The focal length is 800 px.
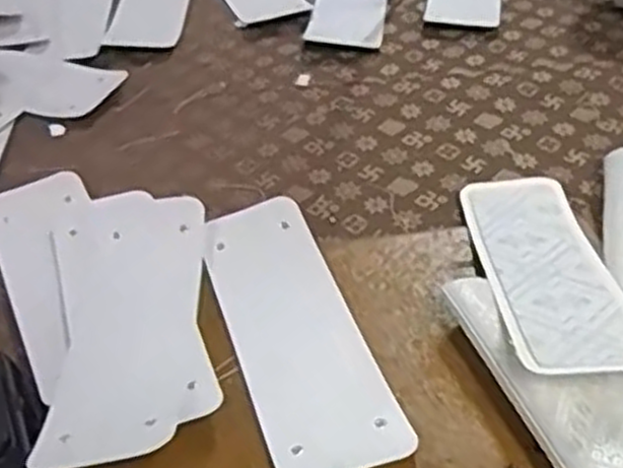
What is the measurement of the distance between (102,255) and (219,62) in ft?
1.086

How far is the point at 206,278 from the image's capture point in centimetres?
61.1

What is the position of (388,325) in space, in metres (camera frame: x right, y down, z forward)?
(0.055, 0.066, 0.571)

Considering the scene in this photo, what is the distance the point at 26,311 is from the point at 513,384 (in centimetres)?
36.2

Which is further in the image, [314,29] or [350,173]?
[314,29]

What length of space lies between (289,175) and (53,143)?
9.38 inches

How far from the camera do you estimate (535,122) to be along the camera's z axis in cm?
76.4

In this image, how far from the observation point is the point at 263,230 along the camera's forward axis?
648mm

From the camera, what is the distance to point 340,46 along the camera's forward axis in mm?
893

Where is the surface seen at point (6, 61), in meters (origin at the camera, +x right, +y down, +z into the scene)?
(-0.329, -0.186, 0.882)

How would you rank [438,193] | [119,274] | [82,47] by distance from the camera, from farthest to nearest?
[82,47], [438,193], [119,274]

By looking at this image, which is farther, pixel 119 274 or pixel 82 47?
pixel 82 47

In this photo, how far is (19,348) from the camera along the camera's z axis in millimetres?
583

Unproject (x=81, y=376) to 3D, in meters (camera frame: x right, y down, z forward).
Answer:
(-0.150, 0.093, 0.528)

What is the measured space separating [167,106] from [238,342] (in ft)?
1.122

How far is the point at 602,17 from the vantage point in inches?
35.89

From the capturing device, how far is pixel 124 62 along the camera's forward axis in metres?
0.892

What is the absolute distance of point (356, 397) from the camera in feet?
1.681

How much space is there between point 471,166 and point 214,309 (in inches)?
10.90

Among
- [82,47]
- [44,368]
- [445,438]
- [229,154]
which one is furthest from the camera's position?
[82,47]

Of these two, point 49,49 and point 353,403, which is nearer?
point 353,403

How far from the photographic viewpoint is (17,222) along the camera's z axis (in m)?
0.692

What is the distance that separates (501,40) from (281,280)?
44.9 cm
